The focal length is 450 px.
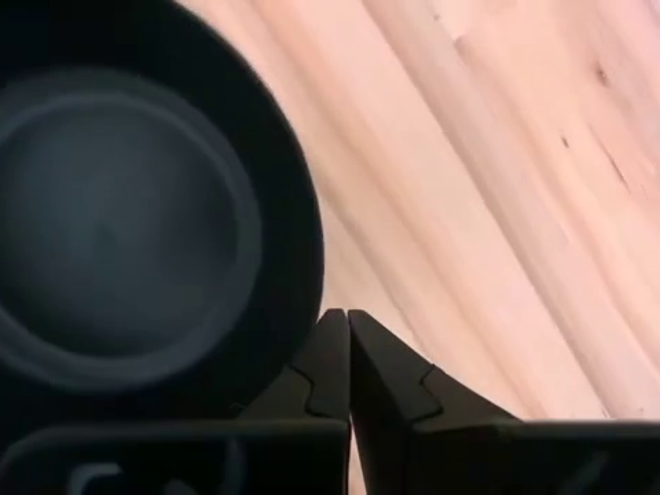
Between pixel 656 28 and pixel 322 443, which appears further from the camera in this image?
pixel 656 28

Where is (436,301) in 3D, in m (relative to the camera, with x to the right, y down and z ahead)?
(0.047, 0.024, 0.198)

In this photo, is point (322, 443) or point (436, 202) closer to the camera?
point (322, 443)

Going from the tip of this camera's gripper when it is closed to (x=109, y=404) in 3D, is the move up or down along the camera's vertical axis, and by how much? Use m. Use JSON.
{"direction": "down", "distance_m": 0.044}

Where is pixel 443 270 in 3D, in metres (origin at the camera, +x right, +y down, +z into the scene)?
(0.049, 0.010, 0.197)

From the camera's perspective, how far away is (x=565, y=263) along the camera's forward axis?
19.9 cm

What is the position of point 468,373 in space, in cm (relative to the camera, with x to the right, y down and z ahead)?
(6.1, 5.6, 20.1)

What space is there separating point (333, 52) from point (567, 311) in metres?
0.152

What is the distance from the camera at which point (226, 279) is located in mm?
185

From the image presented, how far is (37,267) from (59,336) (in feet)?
0.096

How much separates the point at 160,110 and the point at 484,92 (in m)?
0.134

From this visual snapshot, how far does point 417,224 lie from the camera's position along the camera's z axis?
19.5 centimetres

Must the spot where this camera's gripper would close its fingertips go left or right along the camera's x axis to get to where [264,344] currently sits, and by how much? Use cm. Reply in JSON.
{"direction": "left", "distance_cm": 3.2}

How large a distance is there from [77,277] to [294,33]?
0.135m

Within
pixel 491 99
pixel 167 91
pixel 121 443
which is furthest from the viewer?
pixel 491 99

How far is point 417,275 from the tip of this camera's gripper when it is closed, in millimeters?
93

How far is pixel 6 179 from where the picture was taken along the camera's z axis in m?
0.168

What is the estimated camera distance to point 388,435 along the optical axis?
0.071 metres

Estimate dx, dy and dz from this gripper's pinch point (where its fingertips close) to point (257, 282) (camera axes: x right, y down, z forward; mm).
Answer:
(-36, -5, 75)

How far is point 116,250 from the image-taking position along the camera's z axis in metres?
0.178

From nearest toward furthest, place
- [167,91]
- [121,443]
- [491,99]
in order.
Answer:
[121,443]
[167,91]
[491,99]

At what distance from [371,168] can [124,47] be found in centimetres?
10.6

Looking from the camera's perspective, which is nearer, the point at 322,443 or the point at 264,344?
the point at 322,443

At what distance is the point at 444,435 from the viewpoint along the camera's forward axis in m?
0.052

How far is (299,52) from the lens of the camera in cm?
18.8

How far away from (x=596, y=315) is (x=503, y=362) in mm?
46

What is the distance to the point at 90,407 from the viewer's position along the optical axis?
173 millimetres
